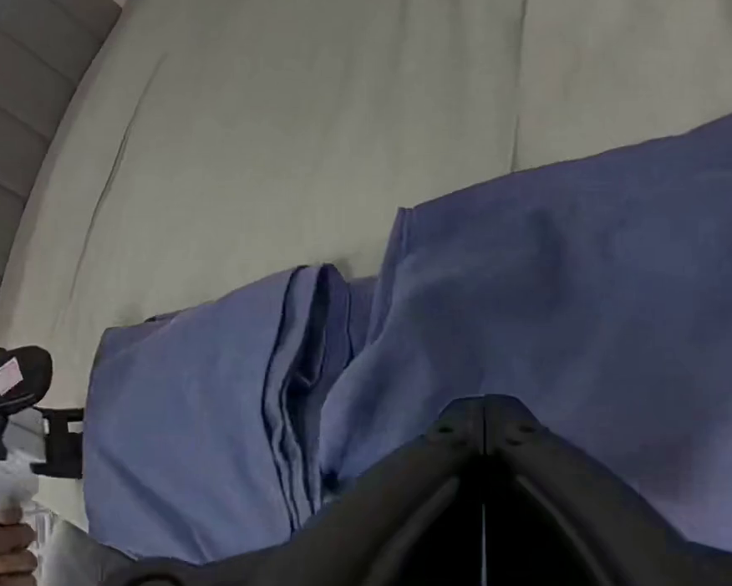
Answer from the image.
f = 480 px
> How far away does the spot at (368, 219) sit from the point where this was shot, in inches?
Roughly 9.2 inches from the viewpoint.
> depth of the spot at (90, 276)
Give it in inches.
Roughly 17.5 inches.
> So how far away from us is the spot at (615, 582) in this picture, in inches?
Roughly 2.0 inches.
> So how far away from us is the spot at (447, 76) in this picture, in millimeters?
Approximately 232 millimeters.
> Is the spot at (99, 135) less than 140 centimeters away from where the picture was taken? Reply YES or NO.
YES
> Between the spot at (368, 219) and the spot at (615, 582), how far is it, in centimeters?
About 20.1 centimeters.
